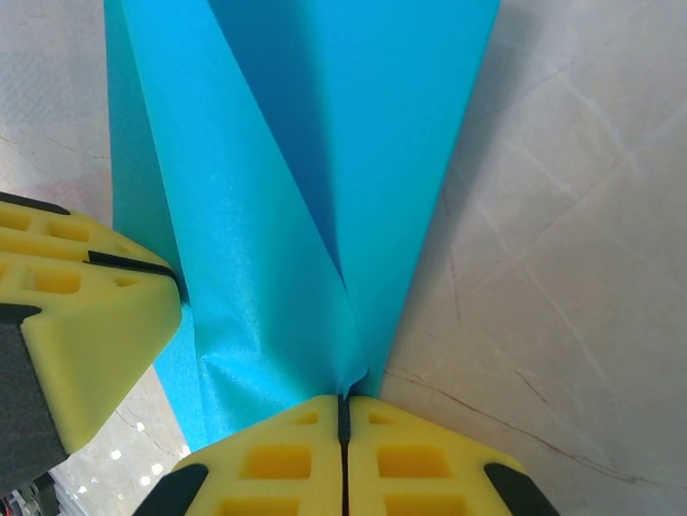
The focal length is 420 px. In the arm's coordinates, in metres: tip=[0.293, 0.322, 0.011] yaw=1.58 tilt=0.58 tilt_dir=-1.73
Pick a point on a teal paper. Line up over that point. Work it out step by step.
Teal paper: at (284, 131)
Going straight down, the gripper lands at: (349, 413)
Error right in the image: about -0.008 m
Error up in the image: about 0.061 m
Image right, in the arm's axes = (cos(yaw), sin(yaw)) = (cos(1.58), sin(1.58)) = (-0.009, 1.000)
Image up, in the arm's axes = (-sin(yaw), cos(yaw)) = (-1.000, -0.009)
Move = error right * image right + error up * image up = -0.008 * (-0.009, 1.000) + 0.061 * (-1.000, -0.009) = (-0.061, -0.009) m
New position = tip + move = (0.293, 0.322) + (-0.061, -0.009) = (0.232, 0.313) m
Length of the move = sqrt((-0.061)^2 + (-0.009)^2) = 0.062 m
Lined up already (within 0.02 m)? 0.062 >= 0.02, so no
